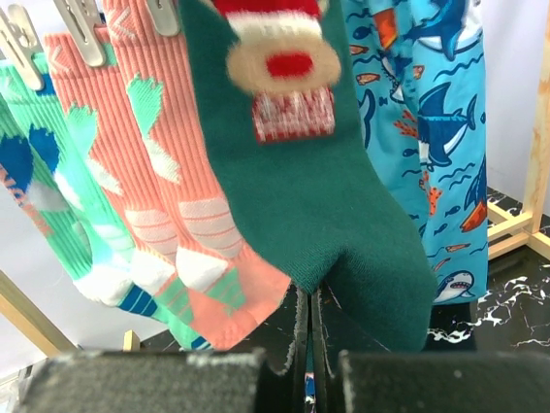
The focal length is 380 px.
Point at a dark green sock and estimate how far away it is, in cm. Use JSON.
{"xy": [313, 209], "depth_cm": 14.7}
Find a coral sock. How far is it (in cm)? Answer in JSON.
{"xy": [153, 65], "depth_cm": 22.2}
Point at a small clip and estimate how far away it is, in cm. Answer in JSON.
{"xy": [167, 21], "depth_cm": 20.8}
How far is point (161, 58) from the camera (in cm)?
21.8
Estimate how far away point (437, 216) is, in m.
0.328
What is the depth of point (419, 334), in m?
0.149
